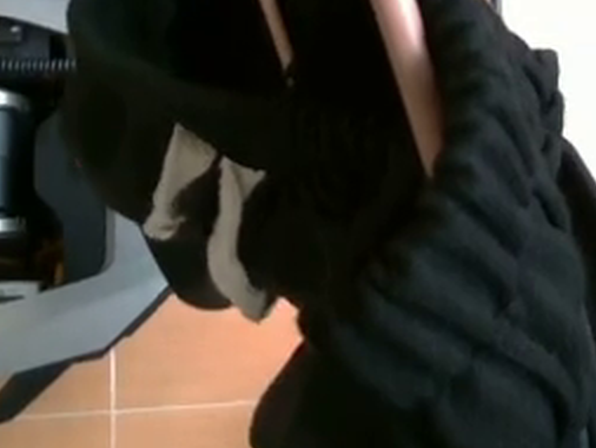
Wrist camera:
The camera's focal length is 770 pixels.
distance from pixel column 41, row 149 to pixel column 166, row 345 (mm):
323
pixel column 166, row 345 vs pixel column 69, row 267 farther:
pixel column 166, row 345
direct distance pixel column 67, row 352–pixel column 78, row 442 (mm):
252
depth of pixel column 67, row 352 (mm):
833
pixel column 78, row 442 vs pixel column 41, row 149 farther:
pixel column 78, row 442
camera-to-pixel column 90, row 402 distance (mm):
1034
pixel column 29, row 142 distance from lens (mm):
866
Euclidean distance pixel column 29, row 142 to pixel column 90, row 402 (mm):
357
